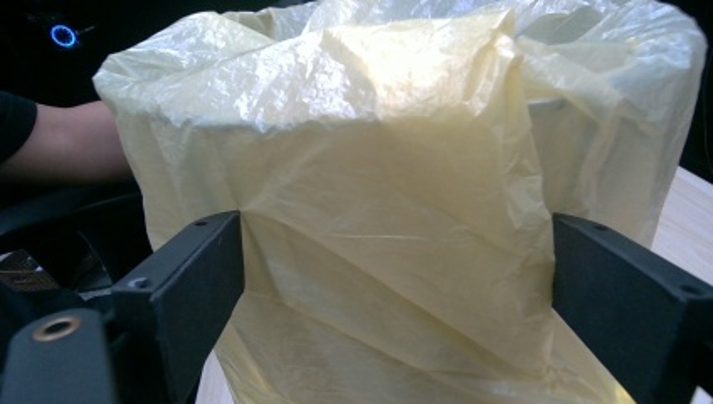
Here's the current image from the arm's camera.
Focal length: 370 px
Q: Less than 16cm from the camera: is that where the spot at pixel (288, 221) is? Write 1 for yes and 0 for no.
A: 1
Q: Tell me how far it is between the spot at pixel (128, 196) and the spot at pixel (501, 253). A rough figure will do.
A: Around 51cm.
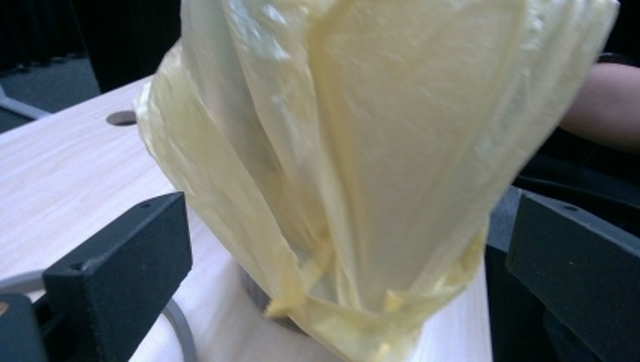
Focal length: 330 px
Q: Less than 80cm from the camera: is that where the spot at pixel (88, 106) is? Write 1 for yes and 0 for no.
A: 1
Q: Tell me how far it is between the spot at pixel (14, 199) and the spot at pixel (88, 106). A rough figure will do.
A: Around 22cm.
